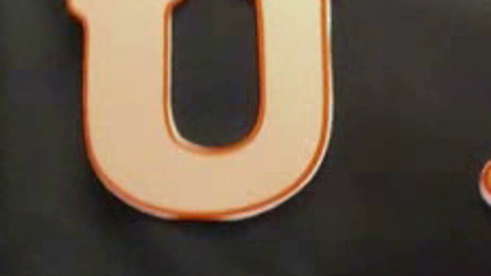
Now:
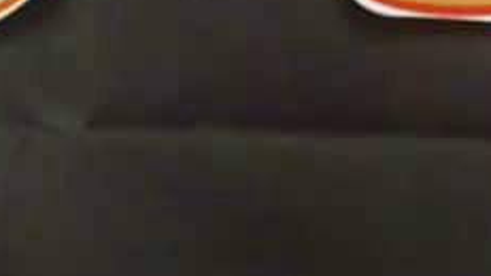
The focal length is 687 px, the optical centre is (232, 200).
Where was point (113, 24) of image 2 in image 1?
[345, 214]
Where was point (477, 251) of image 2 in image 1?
out of view
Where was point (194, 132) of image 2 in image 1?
out of view
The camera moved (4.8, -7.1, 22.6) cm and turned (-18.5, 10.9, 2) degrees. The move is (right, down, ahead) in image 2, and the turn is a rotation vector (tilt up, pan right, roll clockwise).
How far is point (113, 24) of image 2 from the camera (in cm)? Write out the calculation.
In image 1: (345, 214)
Lens distortion: too large to triangulate
Depth ≈ 36.3 cm
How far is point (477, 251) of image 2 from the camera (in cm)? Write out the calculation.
In image 1: out of view, so can't triangulate
Depth ≈ 37.9 cm
